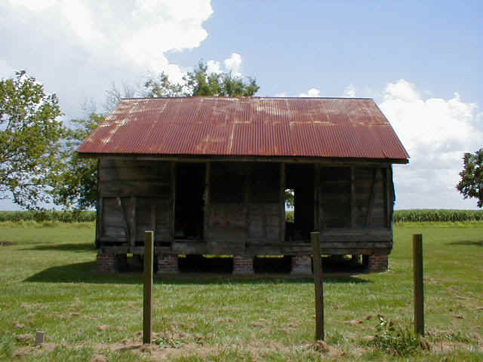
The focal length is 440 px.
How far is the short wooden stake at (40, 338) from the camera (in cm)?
603.1
